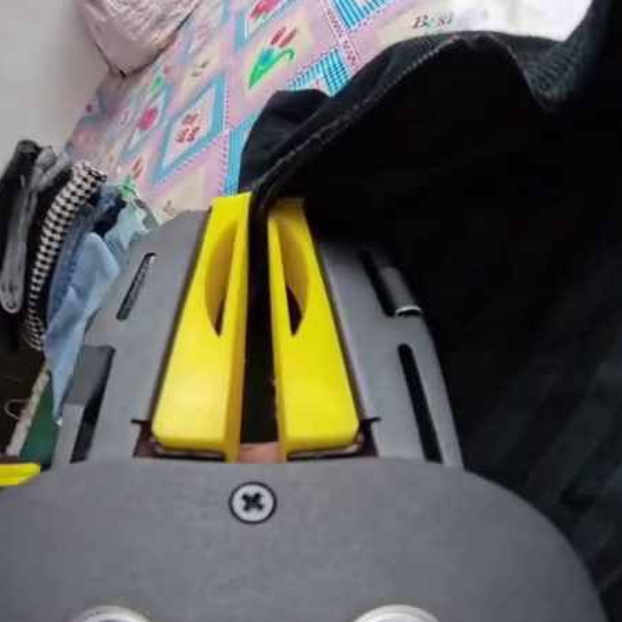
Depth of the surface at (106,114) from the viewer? around 1.571m
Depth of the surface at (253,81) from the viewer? around 0.667m
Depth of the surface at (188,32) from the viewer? around 1.196m
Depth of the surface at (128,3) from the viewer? around 1.190m
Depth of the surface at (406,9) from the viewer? around 0.430m
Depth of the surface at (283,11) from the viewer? around 0.686m
